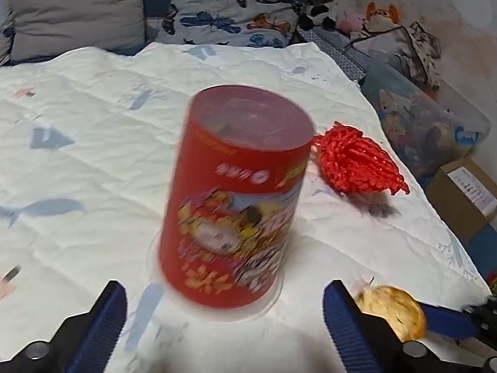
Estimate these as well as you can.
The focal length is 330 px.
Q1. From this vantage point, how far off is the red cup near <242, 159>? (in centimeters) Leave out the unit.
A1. 12.0

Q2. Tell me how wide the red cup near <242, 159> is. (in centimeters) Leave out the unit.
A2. 5.7

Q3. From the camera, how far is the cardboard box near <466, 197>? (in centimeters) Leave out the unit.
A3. 69.5

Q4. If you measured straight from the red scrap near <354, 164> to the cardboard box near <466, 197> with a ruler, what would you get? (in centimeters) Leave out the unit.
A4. 68.8

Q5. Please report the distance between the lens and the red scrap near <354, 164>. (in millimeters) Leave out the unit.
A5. 266

